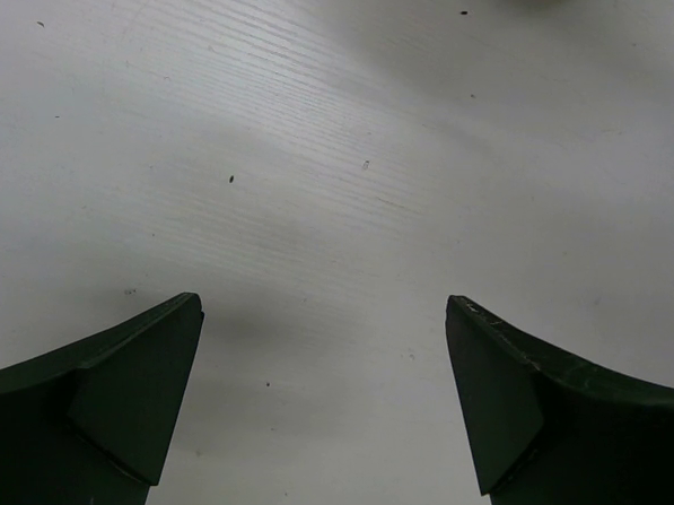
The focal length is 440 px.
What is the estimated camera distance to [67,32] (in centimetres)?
19.9

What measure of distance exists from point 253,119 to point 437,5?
0.118m

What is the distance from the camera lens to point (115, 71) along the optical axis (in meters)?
0.207

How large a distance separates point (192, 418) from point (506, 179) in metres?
0.235

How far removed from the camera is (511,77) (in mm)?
259

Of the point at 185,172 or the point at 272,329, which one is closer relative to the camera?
the point at 185,172

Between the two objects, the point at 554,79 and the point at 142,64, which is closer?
the point at 142,64

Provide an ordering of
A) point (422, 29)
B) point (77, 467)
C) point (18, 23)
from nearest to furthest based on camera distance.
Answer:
point (77, 467) → point (18, 23) → point (422, 29)

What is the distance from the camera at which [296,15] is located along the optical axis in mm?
222

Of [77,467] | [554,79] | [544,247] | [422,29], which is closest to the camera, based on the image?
[77,467]

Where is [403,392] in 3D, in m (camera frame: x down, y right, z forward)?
(0.091, 0.043, 0.286)

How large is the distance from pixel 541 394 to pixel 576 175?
0.250m

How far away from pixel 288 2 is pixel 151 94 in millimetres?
81

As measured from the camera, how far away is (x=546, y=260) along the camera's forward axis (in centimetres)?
29.3

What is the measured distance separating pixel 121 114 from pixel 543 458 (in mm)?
219

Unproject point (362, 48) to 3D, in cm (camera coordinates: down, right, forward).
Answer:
(-10.8, 1.4, 23.4)

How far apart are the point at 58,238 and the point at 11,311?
0.043 metres

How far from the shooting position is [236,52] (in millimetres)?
219

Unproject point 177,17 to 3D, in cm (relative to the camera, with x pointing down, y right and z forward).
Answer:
(-11.2, -7.6, 20.9)

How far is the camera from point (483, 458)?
4.40 inches

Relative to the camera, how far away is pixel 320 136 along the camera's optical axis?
0.238m

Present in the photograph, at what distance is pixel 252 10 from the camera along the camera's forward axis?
0.711 feet

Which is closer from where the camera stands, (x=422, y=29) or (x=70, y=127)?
(x=70, y=127)
